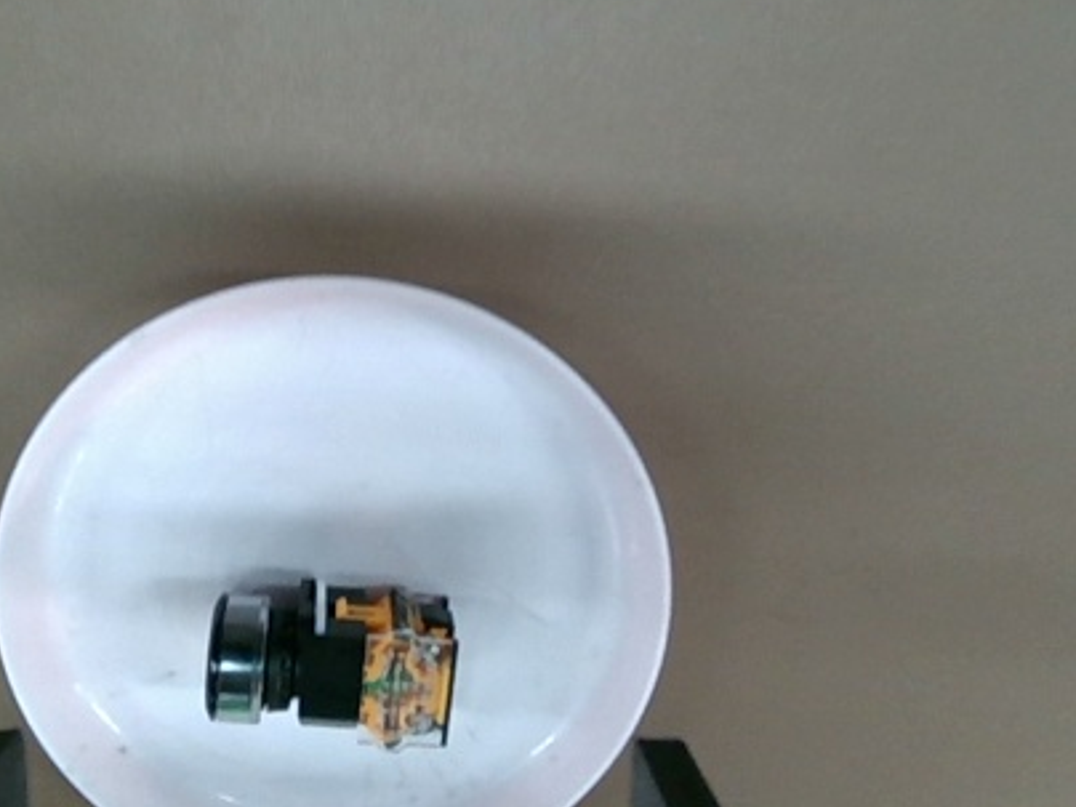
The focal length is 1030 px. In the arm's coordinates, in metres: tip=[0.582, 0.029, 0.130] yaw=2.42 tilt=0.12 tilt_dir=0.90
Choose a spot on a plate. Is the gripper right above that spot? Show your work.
Plate: pixel (336, 430)
Where the gripper would land: (359, 492)
Error right in the image: about -0.006 m
Error up in the image: about 0.019 m
Image right, in the arm's axes = (cos(yaw), sin(yaw)) = (cos(2.42), sin(2.42)) = (-0.751, 0.661)
Image up, in the arm's axes = (-sin(yaw), cos(yaw)) = (-0.661, -0.751)
Move = error right * image right + error up * image up = -0.006 * (-0.751, 0.661) + 0.019 * (-0.661, -0.751) = (-0.008, -0.018) m
Target = tip + move = (0.582, 0.029) + (-0.008, -0.018) = (0.574, 0.011) m
Length of the move = sqrt((-0.008)^2 + (-0.018)^2) = 0.01970 m
Lined up (within 0.02 m)? 0.01970 < 0.02, so yes
